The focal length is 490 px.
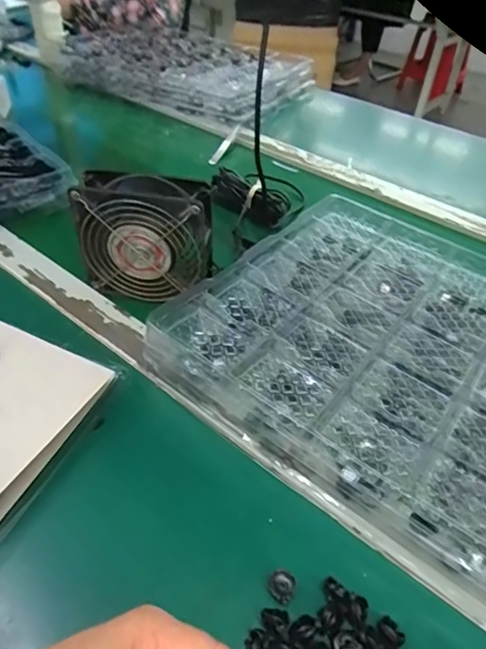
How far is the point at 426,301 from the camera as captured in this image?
464mm

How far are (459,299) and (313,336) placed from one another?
0.547 feet

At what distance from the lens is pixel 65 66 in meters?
1.05

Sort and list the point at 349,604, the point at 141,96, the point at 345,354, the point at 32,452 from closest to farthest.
the point at 349,604 → the point at 32,452 → the point at 345,354 → the point at 141,96

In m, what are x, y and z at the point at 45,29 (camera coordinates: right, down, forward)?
(-0.435, -0.649, 1.071)

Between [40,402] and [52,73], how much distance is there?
0.98m

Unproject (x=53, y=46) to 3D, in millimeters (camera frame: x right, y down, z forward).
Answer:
(-427, -627, 1098)

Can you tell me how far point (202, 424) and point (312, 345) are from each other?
10.9 cm

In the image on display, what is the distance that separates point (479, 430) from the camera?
35.4cm

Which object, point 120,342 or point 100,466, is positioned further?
point 120,342

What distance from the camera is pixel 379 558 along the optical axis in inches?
12.23

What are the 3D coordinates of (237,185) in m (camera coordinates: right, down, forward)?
(-0.008, -0.191, 0.670)

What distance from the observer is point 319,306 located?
0.44 metres

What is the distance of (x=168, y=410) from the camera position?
0.39 metres

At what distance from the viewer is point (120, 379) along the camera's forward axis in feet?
1.29

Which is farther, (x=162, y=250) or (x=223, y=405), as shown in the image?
(x=162, y=250)

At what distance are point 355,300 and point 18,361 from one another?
0.29 meters

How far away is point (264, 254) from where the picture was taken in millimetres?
479

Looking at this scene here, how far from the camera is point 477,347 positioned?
0.43 meters

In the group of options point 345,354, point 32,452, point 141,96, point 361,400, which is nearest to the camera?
point 32,452

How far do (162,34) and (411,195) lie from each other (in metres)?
0.81

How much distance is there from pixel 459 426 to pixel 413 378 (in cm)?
5.0
